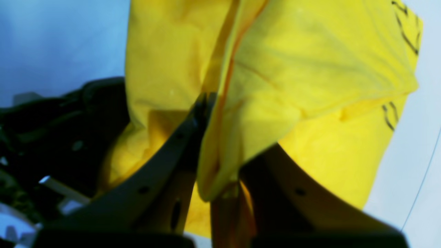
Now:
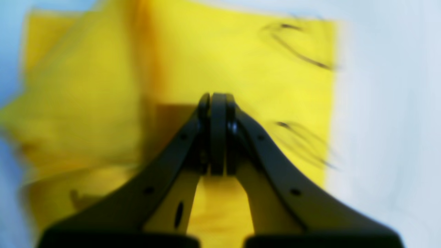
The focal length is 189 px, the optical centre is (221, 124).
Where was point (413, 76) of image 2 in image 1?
out of view
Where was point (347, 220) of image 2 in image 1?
on the gripper
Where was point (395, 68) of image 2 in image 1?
[439, 54]
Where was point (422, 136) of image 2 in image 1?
out of view
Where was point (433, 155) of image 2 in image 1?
out of view
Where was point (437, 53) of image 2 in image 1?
out of view
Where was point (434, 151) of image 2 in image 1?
out of view
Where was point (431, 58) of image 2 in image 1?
out of view
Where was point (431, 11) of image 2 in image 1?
out of view
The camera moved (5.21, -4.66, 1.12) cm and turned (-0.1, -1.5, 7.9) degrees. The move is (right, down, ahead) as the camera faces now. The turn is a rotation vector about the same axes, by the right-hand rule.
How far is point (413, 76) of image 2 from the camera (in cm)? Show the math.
Match in image 1: out of view, so can't triangulate
Depth: about 15.5 cm
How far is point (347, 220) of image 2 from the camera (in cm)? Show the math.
Match in image 1: it moves with the camera, so can't triangulate
Depth: about 4.9 cm
